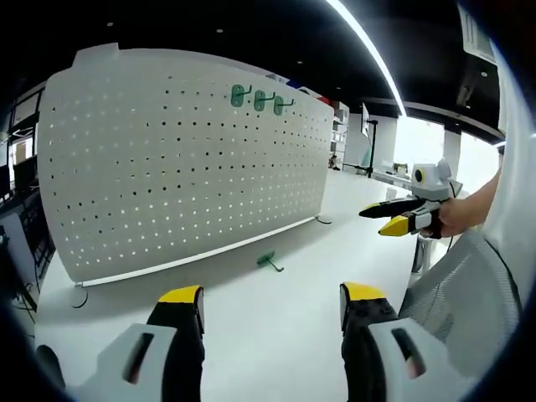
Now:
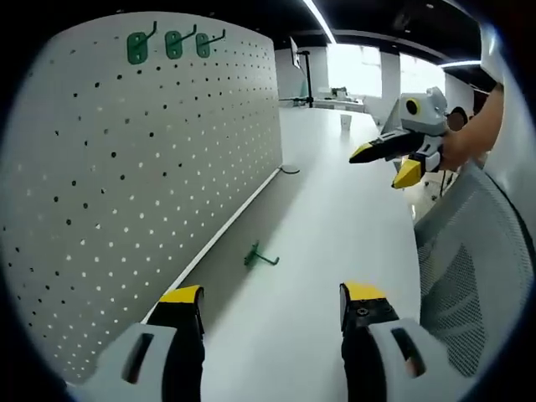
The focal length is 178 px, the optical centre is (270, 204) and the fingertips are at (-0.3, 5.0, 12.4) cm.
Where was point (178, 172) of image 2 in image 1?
[232, 184]
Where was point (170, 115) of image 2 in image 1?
[246, 146]
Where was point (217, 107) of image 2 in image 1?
[278, 152]
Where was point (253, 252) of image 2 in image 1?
[267, 257]
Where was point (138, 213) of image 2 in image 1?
[191, 196]
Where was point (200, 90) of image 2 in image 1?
[270, 136]
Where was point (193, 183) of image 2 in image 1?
[236, 197]
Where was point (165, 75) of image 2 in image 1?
[250, 120]
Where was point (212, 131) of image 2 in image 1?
[269, 167]
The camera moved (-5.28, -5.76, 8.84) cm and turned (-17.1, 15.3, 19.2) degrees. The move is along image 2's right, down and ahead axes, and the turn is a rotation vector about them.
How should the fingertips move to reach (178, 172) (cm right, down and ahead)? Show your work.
Match in image 1: (232, 184)
Lens distortion: too large to triangulate
Depth by eye ~ 20.3 cm
Right of the camera ~ -11.7 cm
Down from the camera ~ -4.1 cm
From the fingertips = (right, down, depth) - fingertips = (-11.7, -4.1, 20.3) - (-0.3, 5.0, 12.4) = (-11.4, -9.1, 7.9) cm
Would the fingertips close on that exact spot? no
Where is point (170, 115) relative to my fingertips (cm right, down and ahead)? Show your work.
Match in image 1: (246, 146)
Lens distortion: too large to triangulate
Depth by eye ~ 16.6 cm
Right of the camera ~ -11.8 cm
Down from the camera ~ -10.6 cm
From the fingertips = (right, down, depth) - fingertips = (-11.8, -10.6, 16.6) - (-0.3, 5.0, 12.4) = (-11.5, -15.6, 4.2) cm
Would the fingertips close on that exact spot? no
